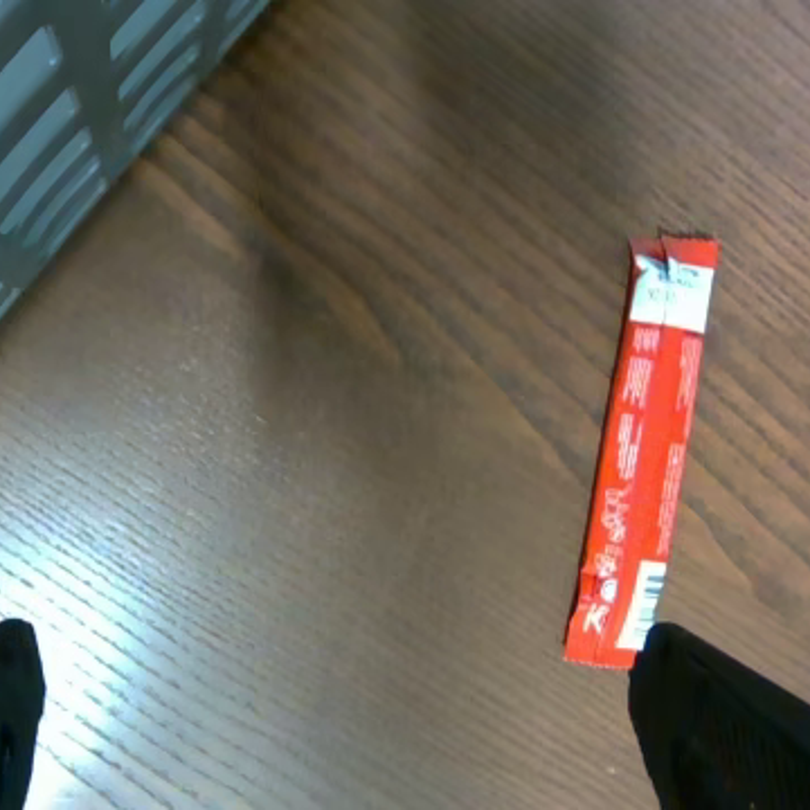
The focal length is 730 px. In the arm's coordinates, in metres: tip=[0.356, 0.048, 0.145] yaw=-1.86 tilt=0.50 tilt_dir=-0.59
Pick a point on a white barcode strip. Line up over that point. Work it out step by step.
White barcode strip: pixel (653, 570)
Where the gripper would land: (254, 512)
Error right in the image: about 0.140 m
Error up in the image: about -0.020 m
Image right, in the arm's axes = (cos(yaw), sin(yaw)) = (cos(-1.86), sin(-1.86)) = (-0.285, -0.958)
Image up, in the arm's axes = (-sin(yaw), cos(yaw)) = (0.958, -0.285)
Move = error right * image right + error up * image up = 0.140 * (-0.285, -0.958) + (-0.020) * (0.958, -0.285) = (-0.059, -0.128) m
Goal = tip + move = (0.356, 0.048) + (-0.059, -0.128) = (0.297, -0.080) m
Length of the move = sqrt((-0.059)^2 + (-0.128)^2) = 0.141 m
Already lined up (within 0.02 m)? 0.141 >= 0.02, so no
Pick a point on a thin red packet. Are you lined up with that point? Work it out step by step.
Thin red packet: pixel (673, 259)
Where the gripper would land: (254, 512)
Error right in the image: about 0.149 m
Error up in the image: about 0.092 m
Image right, in the arm's axes = (cos(yaw), sin(yaw)) = (cos(-1.86), sin(-1.86)) = (-0.285, -0.958)
Image up, in the arm's axes = (-sin(yaw), cos(yaw)) = (0.958, -0.285)
Move = error right * image right + error up * image up = 0.149 * (-0.285, -0.958) + 0.092 * (0.958, -0.285) = (0.046, -0.169) m
Goal = tip + move = (0.356, 0.048) + (0.046, -0.169) = (0.402, -0.121) m
Length of the move = sqrt(0.046^2 + (-0.169)^2) = 0.175 m
Lined up (within 0.02 m)? 0.175 >= 0.02, so no
